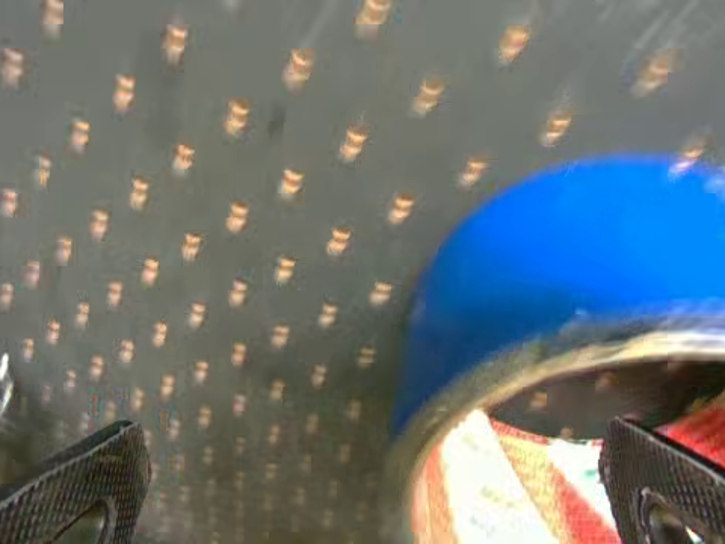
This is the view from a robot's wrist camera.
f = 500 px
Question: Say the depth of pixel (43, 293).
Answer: approximately 16.2 cm

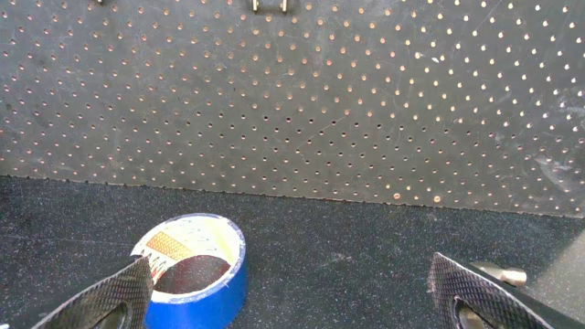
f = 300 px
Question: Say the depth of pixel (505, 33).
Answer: approximately 29.5 cm

